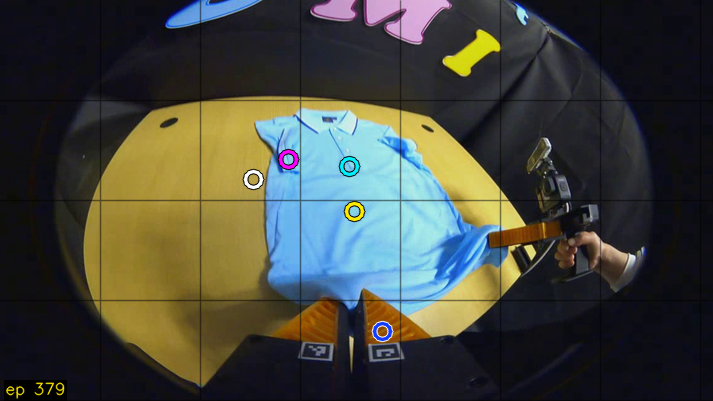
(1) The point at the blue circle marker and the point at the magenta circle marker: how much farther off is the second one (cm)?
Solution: The point at the magenta circle marker is 25 cm farther back.
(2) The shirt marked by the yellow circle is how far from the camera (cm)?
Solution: Roughly 31 cm from the viewpoint.
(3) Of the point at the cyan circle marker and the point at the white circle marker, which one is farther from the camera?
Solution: The point at the cyan circle marker is more distant.
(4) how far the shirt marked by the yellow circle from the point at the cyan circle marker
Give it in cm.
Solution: Estimated: 13 cm.
